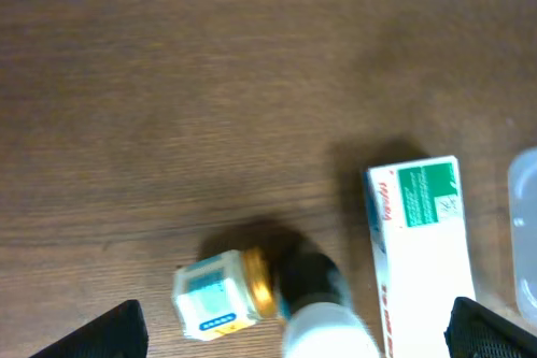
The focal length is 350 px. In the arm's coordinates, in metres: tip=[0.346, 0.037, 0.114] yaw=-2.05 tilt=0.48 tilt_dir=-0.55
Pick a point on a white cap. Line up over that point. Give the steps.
White cap: pixel (331, 355)
Where the gripper would land: (292, 271)
Gap right in the picture ≈ 0.012 m
Gap up in the picture ≈ -0.016 m
Picture right, in the arm's axes = (cos(yaw), sin(yaw)) = (cos(-2.05), sin(-2.05)) = (-0.461, -0.887)
Picture up, in the arm's axes = (-sin(yaw), cos(yaw)) = (0.887, -0.461)
Move = gap right × picture right + gap up × picture up = 0.012 × (-0.461, -0.887) + (-0.016) × (0.887, -0.461) = (-0.020, -0.003) m
Goal = tip + move = (0.346, 0.037) + (-0.020, -0.003) = (0.326, 0.034) m
Length of the move = √((-0.020)² + (-0.003)²) = 0.02022 m
Lined up already (within 0.02 m)? 0.02022 ≥ 0.02, so no
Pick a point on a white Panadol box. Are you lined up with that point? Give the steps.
White Panadol box: pixel (414, 208)
Where the gripper would land: (292, 271)
Gap right in the picture ≈ 0.068 m
Gap up in the picture ≈ 0.029 m
Picture right, in the arm's axes = (cos(yaw), sin(yaw)) = (cos(-2.05), sin(-2.05)) = (-0.461, -0.887)
Picture up, in the arm's axes = (-sin(yaw), cos(yaw)) = (0.887, -0.461)
Move = gap right × picture right + gap up × picture up = 0.068 × (-0.461, -0.887) + 0.029 × (0.887, -0.461) = (-0.006, -0.074) m
Goal = tip + move = (0.346, 0.037) + (-0.006, -0.074) = (0.340, -0.037) m
Length of the move = √((-0.006)² + (-0.074)²) = 0.074 m
Lined up (within 0.02 m)? 0.074 ≥ 0.02, so no
